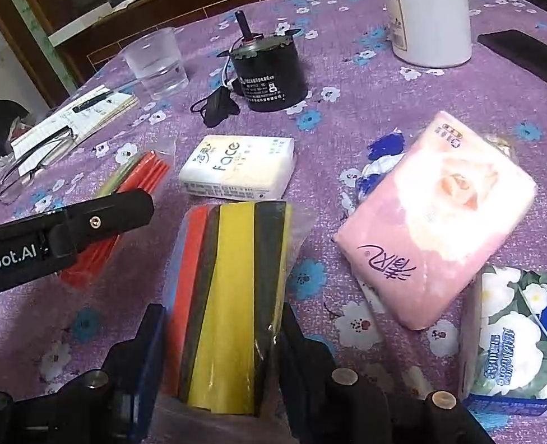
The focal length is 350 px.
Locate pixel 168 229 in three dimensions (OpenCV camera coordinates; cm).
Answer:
(-6.7, 0.5, 21.6)

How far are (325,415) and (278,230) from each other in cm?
6.8

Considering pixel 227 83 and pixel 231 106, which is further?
pixel 227 83

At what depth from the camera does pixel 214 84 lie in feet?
1.197

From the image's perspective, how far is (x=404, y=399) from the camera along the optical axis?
7.5 cm

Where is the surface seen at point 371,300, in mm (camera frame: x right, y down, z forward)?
(41, 32, 136)

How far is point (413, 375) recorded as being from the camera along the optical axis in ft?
0.388

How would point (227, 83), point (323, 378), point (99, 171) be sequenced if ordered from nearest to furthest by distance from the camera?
point (323, 378) < point (99, 171) < point (227, 83)

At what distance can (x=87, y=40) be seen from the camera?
1.152 metres

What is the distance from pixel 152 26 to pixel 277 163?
1226 mm

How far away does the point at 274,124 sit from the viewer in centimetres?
27.0

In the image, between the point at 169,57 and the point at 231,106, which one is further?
the point at 169,57

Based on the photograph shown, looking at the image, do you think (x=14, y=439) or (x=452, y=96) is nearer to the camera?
(x=14, y=439)

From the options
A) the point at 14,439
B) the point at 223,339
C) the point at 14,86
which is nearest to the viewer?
the point at 14,439

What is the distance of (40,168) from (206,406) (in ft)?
1.321

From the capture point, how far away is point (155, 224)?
8.81 inches

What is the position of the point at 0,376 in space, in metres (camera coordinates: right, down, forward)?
(-0.176, 0.105, 0.158)

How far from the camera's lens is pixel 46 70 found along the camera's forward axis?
4.322 ft

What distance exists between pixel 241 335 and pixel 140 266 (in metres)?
0.122

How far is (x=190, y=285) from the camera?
0.114 m

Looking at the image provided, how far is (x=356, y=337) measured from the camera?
0.138 metres

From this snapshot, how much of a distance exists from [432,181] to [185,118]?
0.840ft

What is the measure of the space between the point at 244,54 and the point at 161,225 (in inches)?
6.20
